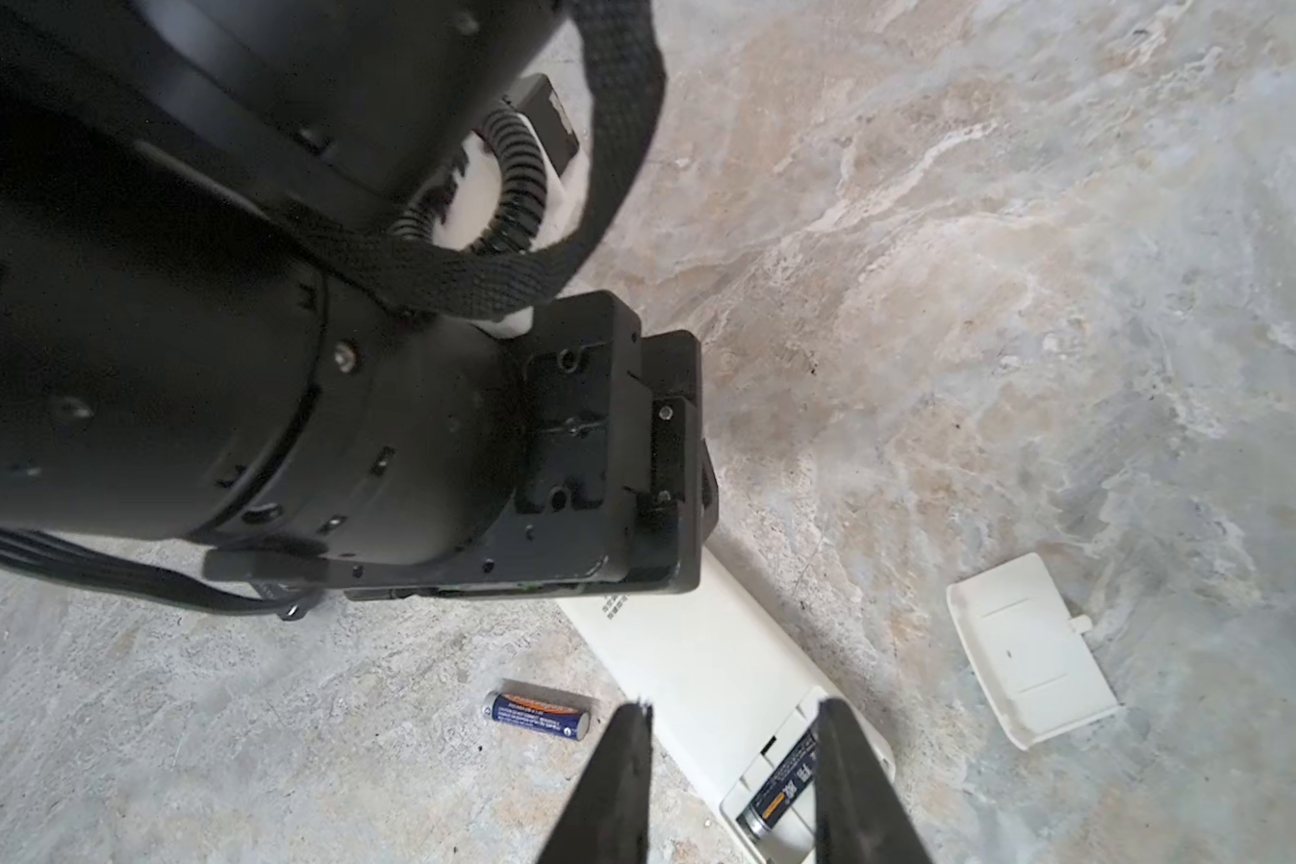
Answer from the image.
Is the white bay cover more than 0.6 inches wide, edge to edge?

Yes.

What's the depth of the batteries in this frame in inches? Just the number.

8.1

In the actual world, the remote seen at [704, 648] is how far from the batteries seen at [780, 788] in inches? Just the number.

1.9

